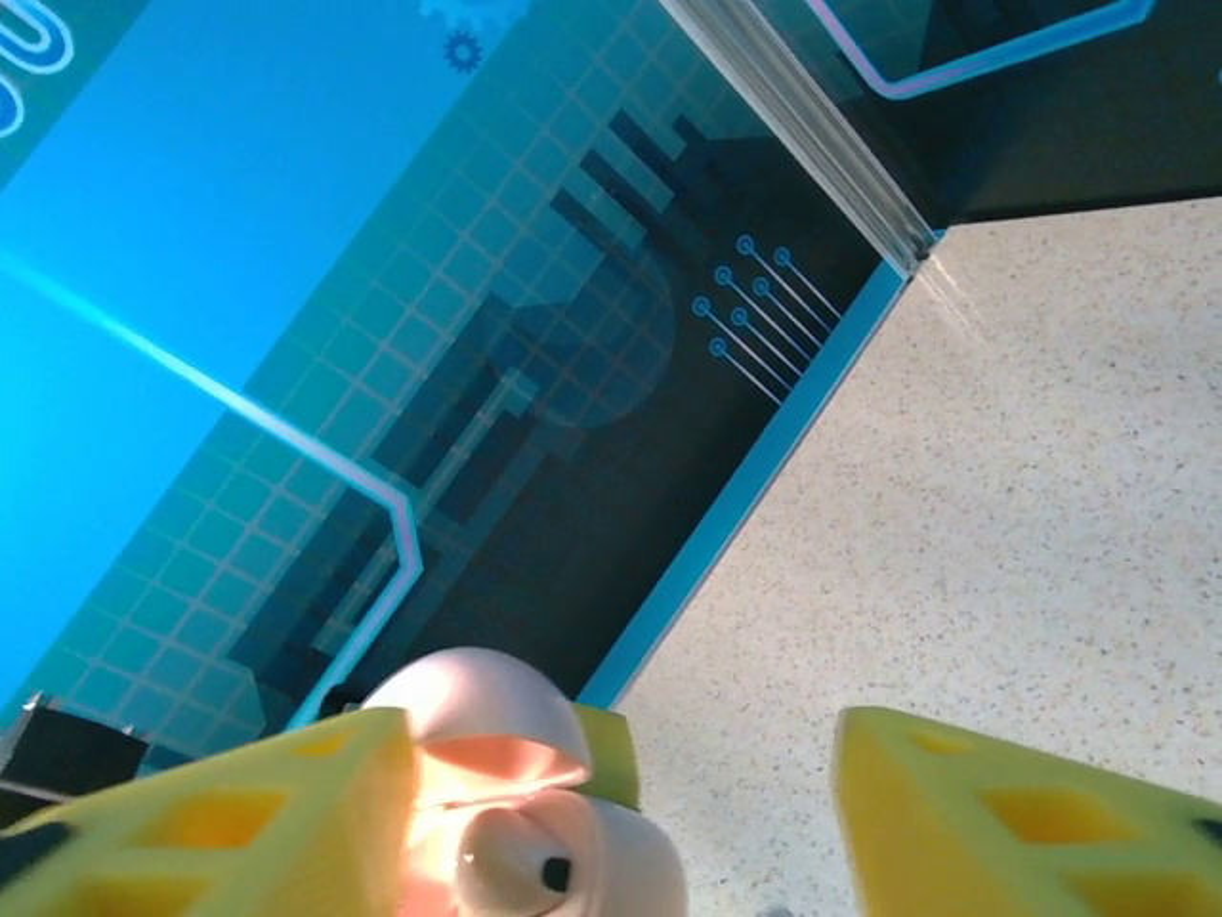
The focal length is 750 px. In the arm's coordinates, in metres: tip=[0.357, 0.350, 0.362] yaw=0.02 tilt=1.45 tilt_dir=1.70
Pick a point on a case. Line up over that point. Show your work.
Case: pixel (631, 879)
Where the gripper would land: (624, 743)
Offset right in the picture ≈ -0.007 m
Offset up in the picture ≈ -0.011 m
Picture right, in the arm's axes = (cos(yaw), sin(yaw)) = (cos(0.02), sin(0.02)) = (1.000, 0.020)
Picture up, in the arm's axes = (-sin(yaw), cos(yaw)) = (-0.020, 1.000)
Move = offset right × picture right + offset up × picture up = -0.007 × (1.000, 0.020) + (-0.011) × (-0.020, 1.000) = (-0.007, -0.011) m
Goal = tip + move = (0.357, 0.350) + (-0.007, -0.011) = (0.350, 0.339) m
Length of the move = √((-0.007)² + (-0.011)²) = 0.013 m
Lined up before moving (within 0.02 m)? 0.013 < 0.02, so yes
